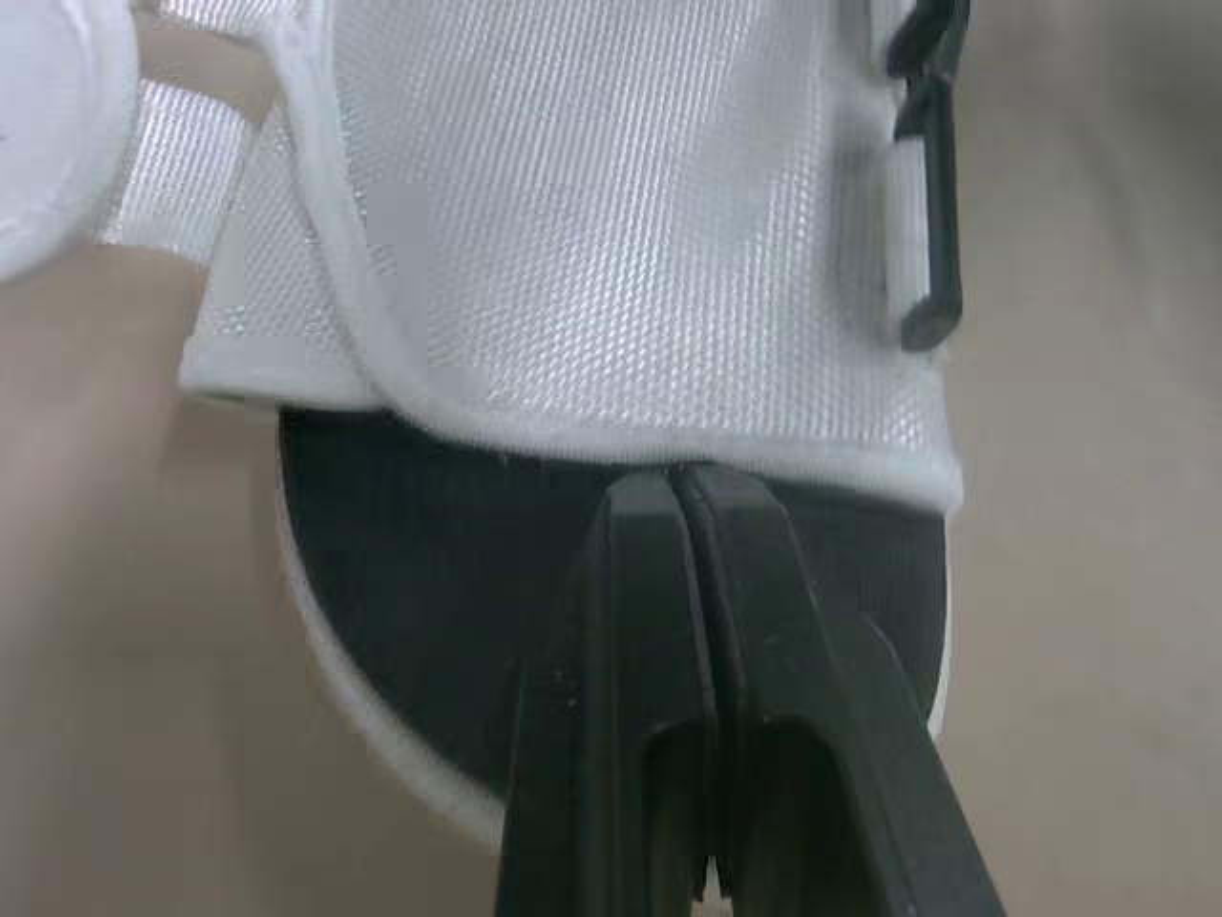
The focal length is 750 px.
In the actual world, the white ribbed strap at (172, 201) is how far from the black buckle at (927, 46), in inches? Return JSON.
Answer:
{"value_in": 4.5}
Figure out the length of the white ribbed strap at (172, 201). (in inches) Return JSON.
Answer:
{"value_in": 0.9}
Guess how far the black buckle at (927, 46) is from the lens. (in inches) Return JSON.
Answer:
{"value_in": 4.2}
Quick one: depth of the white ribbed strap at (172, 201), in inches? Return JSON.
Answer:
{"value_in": 4.4}
